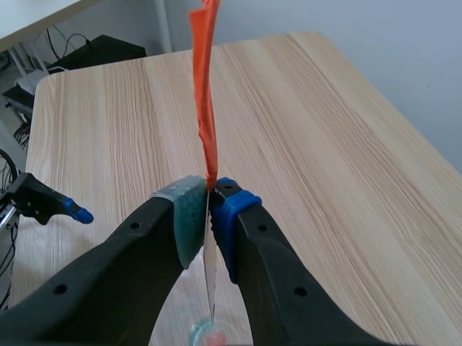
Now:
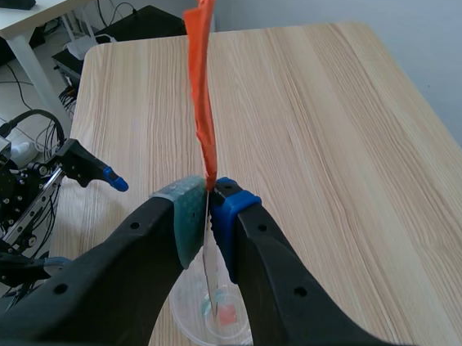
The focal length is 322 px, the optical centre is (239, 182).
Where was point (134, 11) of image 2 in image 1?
[87, 41]
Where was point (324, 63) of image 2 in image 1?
[284, 72]
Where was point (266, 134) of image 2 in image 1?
[236, 147]
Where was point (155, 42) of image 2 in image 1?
[111, 67]
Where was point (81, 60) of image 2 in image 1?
[33, 94]
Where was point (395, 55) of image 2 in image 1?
[350, 60]
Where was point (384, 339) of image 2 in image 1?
[384, 340]
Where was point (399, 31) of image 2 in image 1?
[351, 37]
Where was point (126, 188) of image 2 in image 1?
[91, 219]
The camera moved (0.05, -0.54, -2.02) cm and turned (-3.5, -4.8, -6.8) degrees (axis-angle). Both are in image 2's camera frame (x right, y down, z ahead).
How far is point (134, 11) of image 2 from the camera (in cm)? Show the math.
In image 1: (87, 41)
Lens distortion: small
Corrected for the turn = (87, 41) rotated by (3.5, 4.8, 6.8) degrees = (133, 7)
Shift in y = 7 - 11 = -4 px, too small to triangulate
Depth by eye ≈ 126.2 cm
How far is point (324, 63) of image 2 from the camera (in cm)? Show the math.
In image 1: (284, 72)
Lens distortion: small
Corrected for the turn = (284, 72) rotated by (3.5, 4.8, 6.8) degrees = (328, 55)
Shift in y = 55 - 63 = -8 px, too small to triangulate
Depth by eye ≈ 61.5 cm
